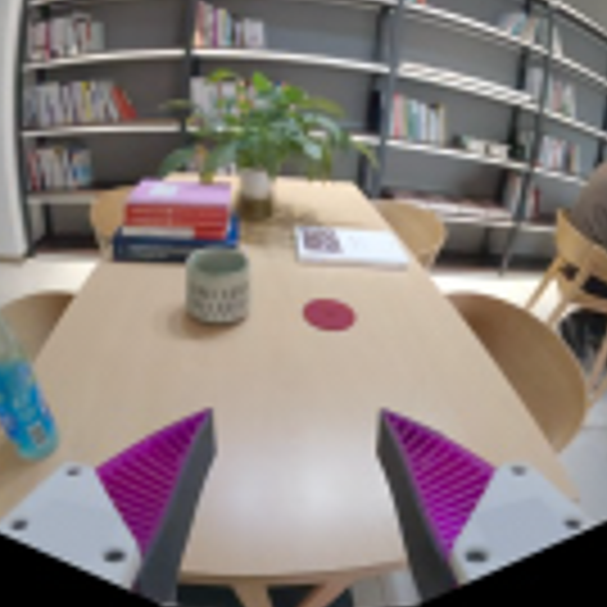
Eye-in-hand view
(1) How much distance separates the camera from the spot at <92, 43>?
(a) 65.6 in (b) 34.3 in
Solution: a
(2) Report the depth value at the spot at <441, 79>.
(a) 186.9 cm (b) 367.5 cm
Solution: a
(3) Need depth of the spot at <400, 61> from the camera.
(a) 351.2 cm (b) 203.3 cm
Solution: b
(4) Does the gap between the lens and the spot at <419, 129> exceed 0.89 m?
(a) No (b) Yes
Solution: b
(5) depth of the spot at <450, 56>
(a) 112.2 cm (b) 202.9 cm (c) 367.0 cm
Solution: b
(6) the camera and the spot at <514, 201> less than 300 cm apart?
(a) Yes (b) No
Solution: a
